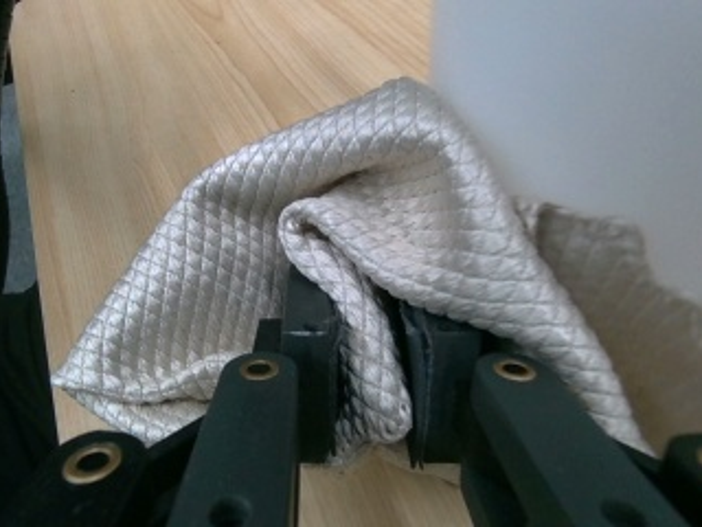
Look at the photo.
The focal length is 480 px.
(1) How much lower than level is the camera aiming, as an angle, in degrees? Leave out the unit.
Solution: 54
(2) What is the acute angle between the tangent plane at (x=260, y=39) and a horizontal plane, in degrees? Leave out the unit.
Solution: 0
